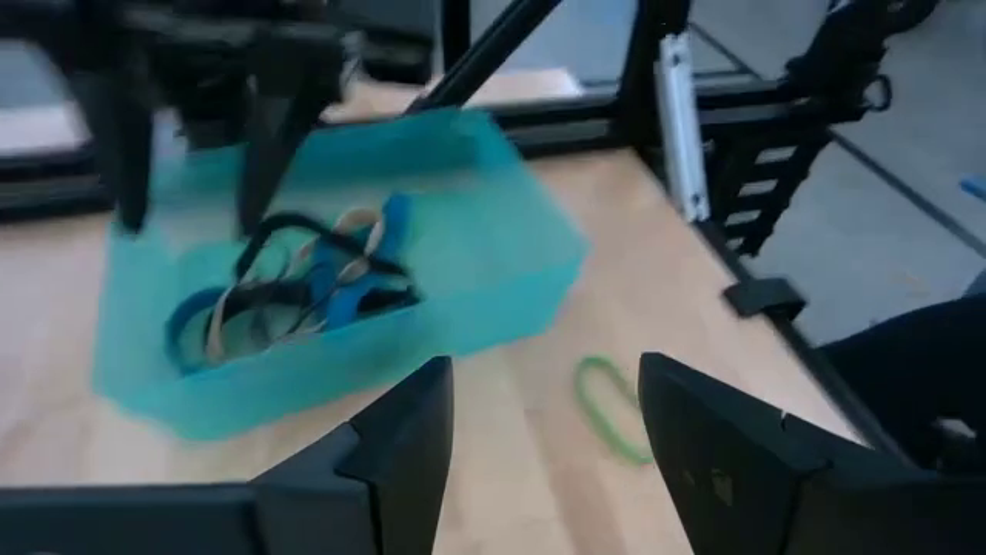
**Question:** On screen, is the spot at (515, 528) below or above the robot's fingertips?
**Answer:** below

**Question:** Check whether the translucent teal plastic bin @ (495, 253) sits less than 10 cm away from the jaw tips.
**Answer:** no

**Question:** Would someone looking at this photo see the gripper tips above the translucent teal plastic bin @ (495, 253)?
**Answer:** no

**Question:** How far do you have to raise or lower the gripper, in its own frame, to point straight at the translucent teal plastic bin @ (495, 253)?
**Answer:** down 5.2 cm

